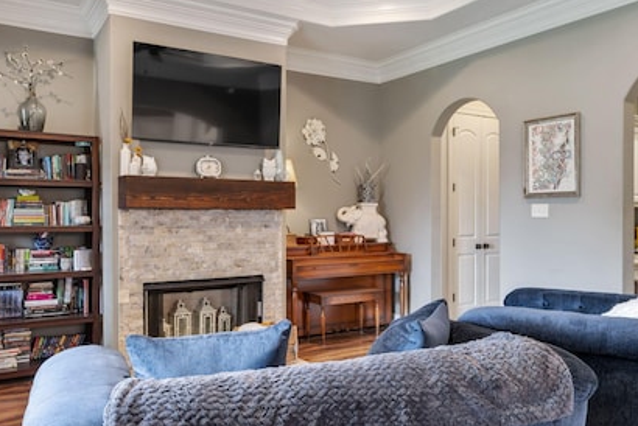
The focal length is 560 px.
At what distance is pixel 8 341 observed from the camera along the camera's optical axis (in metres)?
4.13

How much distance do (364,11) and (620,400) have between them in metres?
3.69

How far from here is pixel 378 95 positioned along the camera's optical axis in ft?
20.4

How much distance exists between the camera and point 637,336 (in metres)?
2.19

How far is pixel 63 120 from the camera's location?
4.59m

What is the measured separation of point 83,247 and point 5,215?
24.1 inches

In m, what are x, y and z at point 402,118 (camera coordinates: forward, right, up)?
(5.90, 0.88, 1.00)

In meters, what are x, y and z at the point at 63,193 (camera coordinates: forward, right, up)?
(4.56, -2.08, 0.16)

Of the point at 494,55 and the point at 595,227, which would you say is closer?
the point at 595,227

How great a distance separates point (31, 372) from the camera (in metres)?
4.11

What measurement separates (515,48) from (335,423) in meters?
4.22

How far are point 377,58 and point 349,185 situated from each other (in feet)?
4.54

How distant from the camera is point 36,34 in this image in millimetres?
4499

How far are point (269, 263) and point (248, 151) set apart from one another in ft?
3.20

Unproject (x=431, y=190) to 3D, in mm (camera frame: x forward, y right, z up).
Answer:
(5572, 1134, 226)

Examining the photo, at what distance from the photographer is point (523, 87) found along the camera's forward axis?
4.61 m

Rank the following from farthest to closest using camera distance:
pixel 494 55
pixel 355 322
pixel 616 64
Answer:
1. pixel 355 322
2. pixel 494 55
3. pixel 616 64

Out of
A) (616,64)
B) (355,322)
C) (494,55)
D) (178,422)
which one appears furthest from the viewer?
(355,322)

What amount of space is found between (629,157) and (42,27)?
460cm

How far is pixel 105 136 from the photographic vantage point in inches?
171

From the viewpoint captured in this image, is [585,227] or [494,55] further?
[494,55]

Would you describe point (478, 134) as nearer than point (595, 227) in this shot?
No

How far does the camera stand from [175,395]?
3.93 feet
